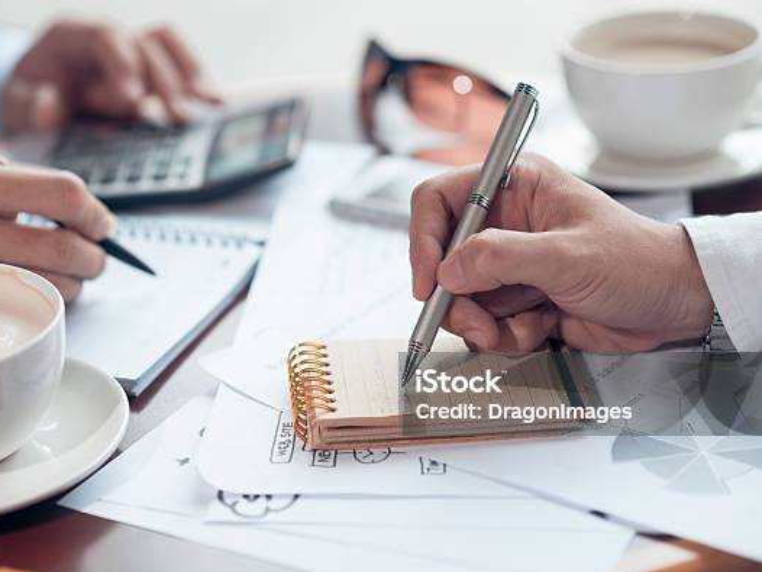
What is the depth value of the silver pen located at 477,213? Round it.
26 in
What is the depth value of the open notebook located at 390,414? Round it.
25 in
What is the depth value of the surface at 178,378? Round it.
27 in
